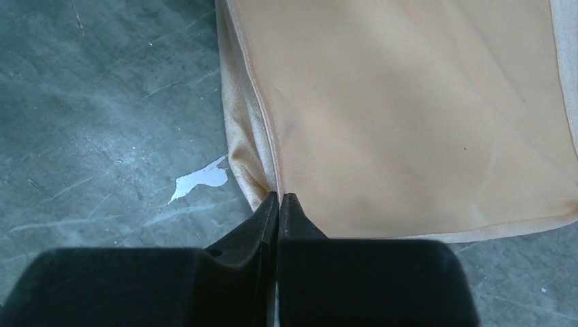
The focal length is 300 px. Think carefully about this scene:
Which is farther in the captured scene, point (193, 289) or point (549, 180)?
point (549, 180)

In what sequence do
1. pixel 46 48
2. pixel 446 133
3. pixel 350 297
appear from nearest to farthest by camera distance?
pixel 350 297 → pixel 46 48 → pixel 446 133

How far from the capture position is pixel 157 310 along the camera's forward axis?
2.9 cm

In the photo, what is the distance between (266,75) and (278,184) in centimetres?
6.2

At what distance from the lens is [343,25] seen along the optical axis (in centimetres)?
17.4

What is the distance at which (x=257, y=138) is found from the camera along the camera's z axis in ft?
0.54

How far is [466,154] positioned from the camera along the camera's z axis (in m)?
0.19

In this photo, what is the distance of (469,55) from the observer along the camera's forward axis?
0.19 meters

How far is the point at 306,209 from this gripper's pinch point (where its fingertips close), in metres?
0.03

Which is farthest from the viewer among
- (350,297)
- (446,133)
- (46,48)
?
(446,133)

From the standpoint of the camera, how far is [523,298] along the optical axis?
204 mm

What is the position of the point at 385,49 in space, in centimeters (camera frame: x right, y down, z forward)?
(5.5, -6.8, 17.8)

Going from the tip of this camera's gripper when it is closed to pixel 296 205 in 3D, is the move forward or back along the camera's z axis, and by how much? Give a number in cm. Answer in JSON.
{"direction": "back", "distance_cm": 2.6}

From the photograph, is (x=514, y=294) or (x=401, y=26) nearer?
(x=401, y=26)

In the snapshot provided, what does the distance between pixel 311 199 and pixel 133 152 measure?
103 millimetres

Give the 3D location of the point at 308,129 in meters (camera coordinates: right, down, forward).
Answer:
(0.008, -0.019, 0.174)

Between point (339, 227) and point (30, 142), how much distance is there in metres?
0.18

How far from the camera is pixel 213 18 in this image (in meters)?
0.16

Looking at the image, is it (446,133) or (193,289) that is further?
(446,133)

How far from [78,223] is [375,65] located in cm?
19.1

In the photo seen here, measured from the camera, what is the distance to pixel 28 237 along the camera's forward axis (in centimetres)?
15.6

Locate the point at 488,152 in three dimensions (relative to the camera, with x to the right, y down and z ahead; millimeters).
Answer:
(128, -6, 193)

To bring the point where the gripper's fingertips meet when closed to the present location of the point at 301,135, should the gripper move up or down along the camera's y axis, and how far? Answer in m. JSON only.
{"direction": "up", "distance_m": 0.034}

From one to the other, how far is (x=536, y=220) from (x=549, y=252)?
1.02 inches

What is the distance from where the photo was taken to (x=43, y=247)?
15.7 cm

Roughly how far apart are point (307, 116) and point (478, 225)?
0.447 feet

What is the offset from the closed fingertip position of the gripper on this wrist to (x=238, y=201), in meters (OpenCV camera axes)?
(-0.027, 0.004, 0.022)
